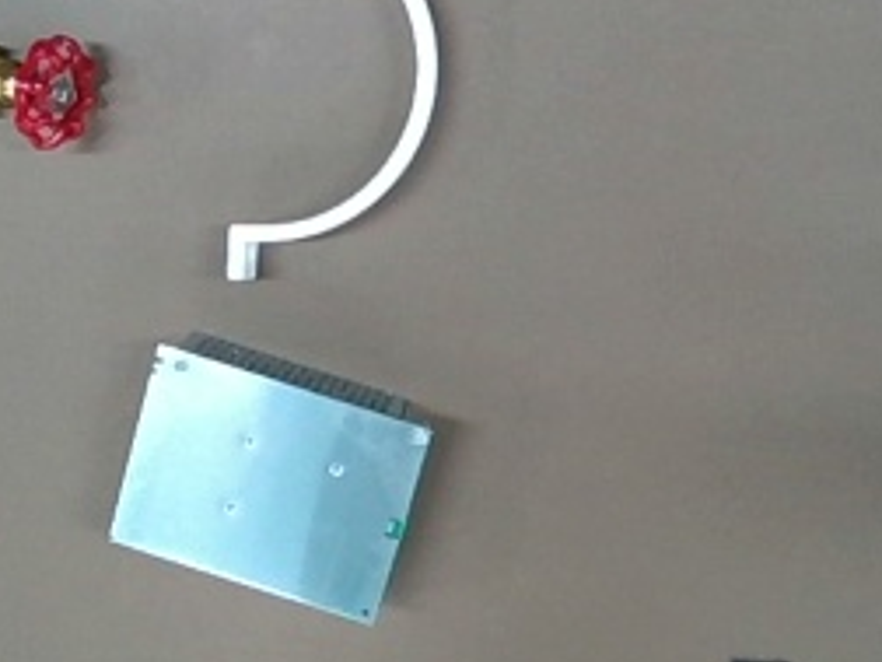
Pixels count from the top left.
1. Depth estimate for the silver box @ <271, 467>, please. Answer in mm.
618
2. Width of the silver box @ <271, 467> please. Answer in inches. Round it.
5
